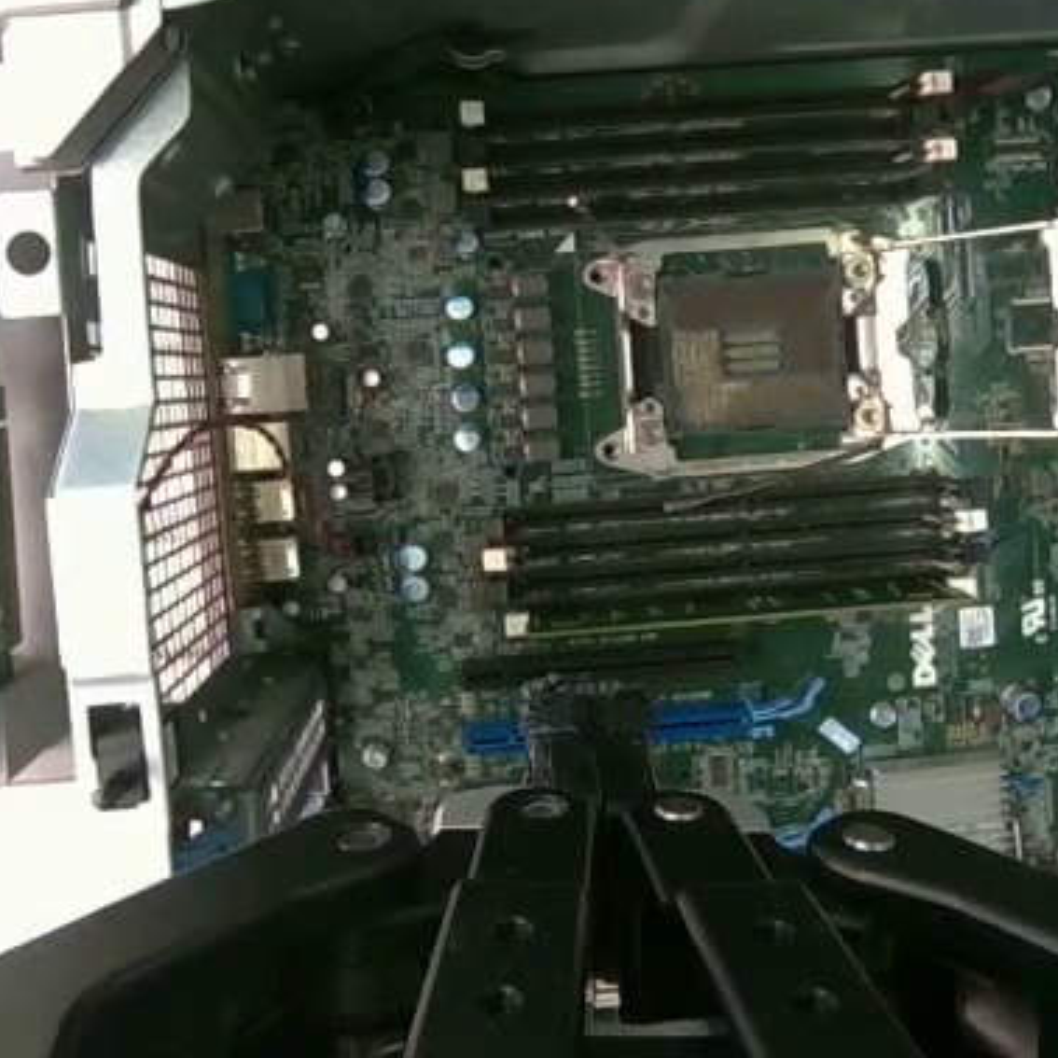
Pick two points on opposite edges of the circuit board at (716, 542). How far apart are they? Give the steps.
Real span: about 23.1 cm
Edges: (691, 74), (731, 795)
Span in pixels = sqrt((731 - 691)^2 + (795 - 74)^2) = 722 px
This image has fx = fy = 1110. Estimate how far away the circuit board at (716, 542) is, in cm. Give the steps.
Depth = focal length * real span / span in pixels = 1110 * 23.1 / 722 = 35.5 cm
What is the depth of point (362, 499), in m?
0.348
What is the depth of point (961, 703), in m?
0.357
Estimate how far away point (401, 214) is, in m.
0.349
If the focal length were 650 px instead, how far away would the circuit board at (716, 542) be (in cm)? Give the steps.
Depth = focal length * real span / span in pixels = 650 * 23.1 / 722 = 20.8 cm
